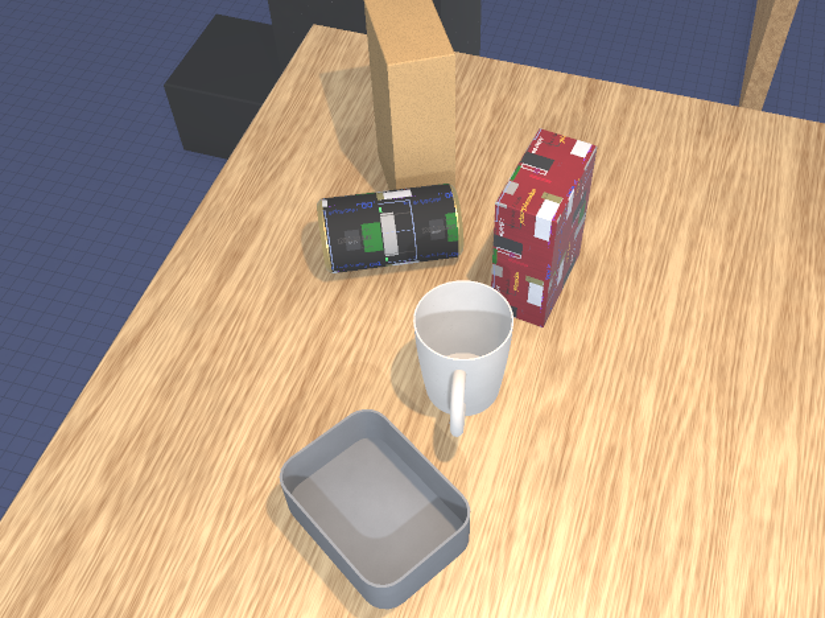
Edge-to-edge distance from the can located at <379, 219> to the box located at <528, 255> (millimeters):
40
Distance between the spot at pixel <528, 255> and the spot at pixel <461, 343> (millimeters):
96
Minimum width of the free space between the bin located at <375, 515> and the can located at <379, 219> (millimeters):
155
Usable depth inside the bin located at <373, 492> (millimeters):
40
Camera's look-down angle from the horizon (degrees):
52
